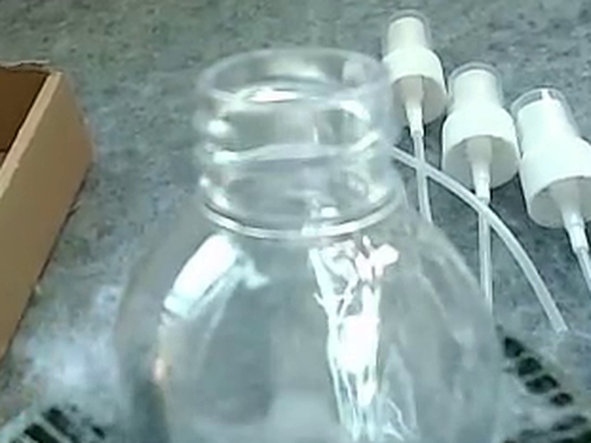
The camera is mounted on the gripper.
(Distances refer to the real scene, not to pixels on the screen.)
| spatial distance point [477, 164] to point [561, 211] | 27 mm |
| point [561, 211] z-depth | 256 mm |
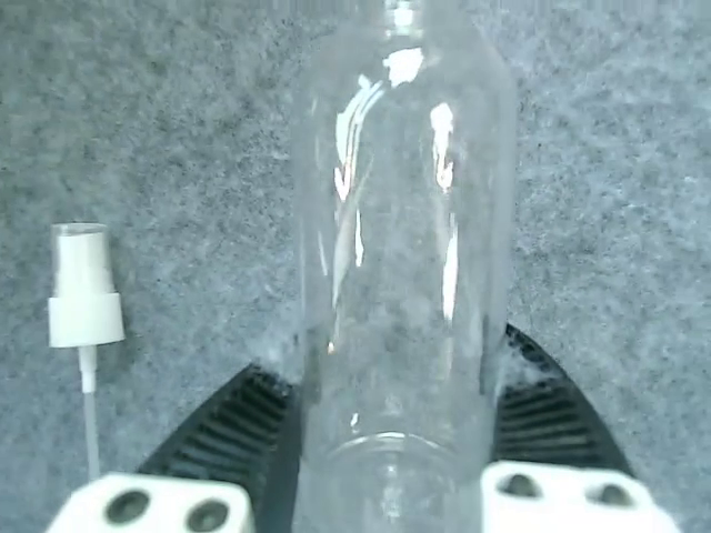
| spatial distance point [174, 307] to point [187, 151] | 56 mm |
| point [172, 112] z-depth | 175 mm |
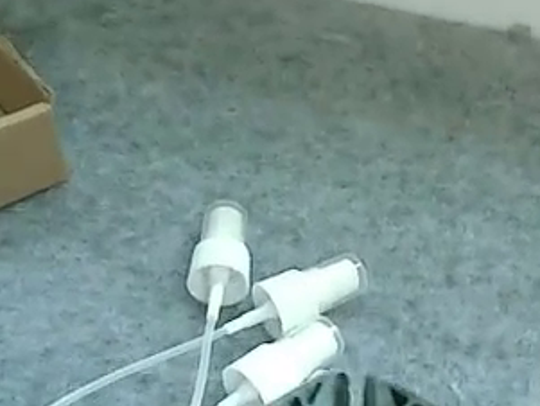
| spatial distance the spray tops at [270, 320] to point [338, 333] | 26 mm |
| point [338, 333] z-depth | 293 mm |
